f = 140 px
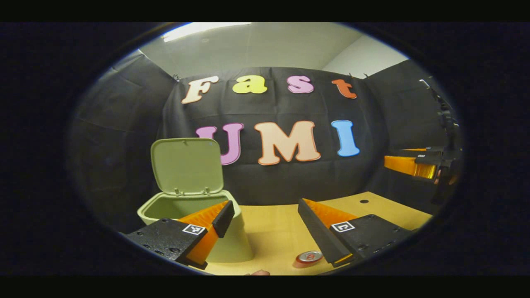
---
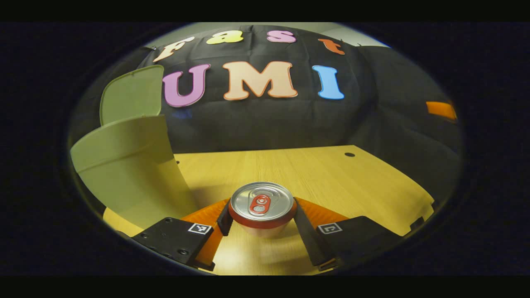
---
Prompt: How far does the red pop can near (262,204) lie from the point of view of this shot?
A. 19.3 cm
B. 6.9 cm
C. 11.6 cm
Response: C

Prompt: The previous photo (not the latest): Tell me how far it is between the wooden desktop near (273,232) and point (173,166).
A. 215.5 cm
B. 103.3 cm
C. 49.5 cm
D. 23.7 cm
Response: C

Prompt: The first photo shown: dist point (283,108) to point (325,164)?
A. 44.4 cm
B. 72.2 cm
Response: A

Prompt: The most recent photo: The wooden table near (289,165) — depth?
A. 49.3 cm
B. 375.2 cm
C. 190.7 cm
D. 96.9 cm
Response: A

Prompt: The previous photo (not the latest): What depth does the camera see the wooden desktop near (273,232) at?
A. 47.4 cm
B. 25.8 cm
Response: A

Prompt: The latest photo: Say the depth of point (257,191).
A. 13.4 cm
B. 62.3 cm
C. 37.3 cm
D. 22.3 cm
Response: A

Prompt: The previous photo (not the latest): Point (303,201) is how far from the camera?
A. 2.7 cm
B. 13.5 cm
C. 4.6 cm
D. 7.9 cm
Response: B

